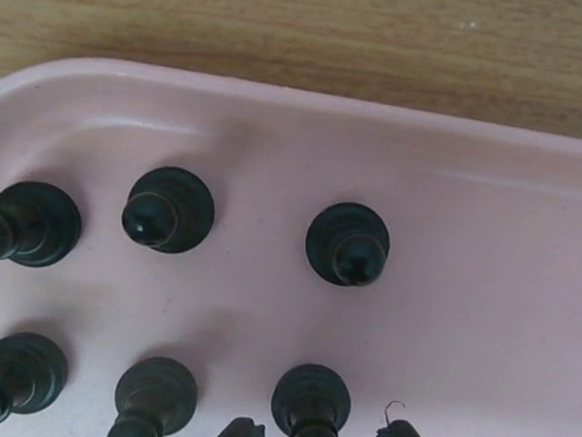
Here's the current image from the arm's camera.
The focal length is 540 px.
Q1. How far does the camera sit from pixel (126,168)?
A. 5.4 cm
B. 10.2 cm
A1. B. 10.2 cm

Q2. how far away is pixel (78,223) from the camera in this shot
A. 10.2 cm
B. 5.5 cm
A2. A. 10.2 cm

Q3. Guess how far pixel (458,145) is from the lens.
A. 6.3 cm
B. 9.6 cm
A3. B. 9.6 cm

